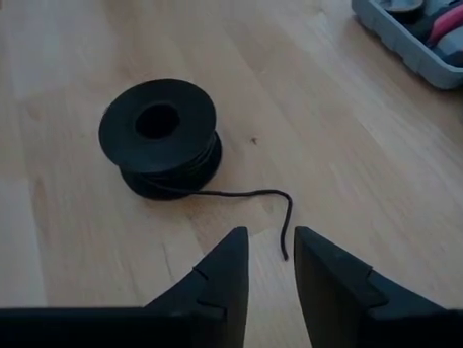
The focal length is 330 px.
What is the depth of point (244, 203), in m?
0.20
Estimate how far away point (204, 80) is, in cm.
24.6
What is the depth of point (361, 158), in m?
0.21
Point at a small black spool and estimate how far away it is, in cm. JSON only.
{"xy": [159, 137], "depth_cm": 19.3}
